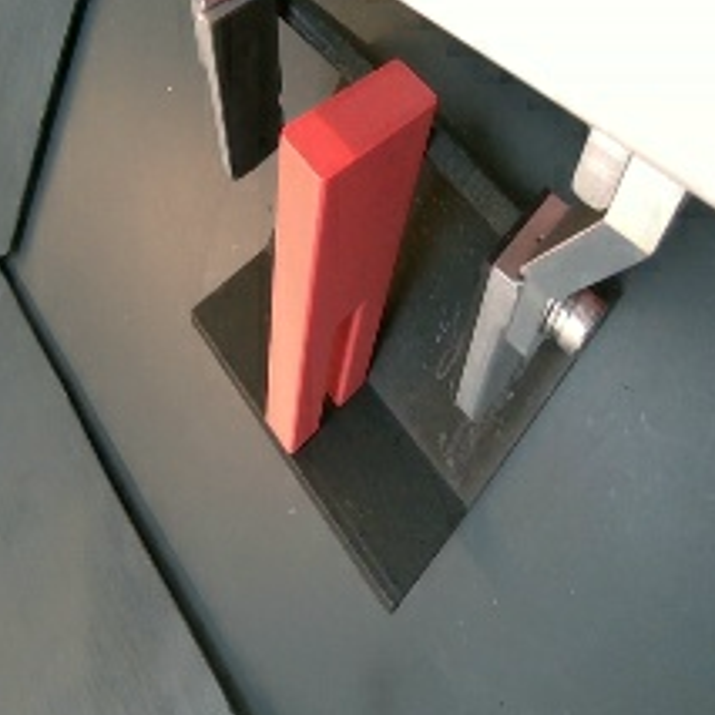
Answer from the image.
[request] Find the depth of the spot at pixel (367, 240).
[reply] About 14.3 centimetres.
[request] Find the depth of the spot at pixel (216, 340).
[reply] About 21.1 centimetres.
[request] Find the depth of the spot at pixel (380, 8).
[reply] About 20.4 centimetres.
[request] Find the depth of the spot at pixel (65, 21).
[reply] About 28.3 centimetres.
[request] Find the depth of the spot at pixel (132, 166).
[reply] About 27.9 centimetres.
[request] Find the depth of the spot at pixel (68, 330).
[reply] About 31.8 centimetres.
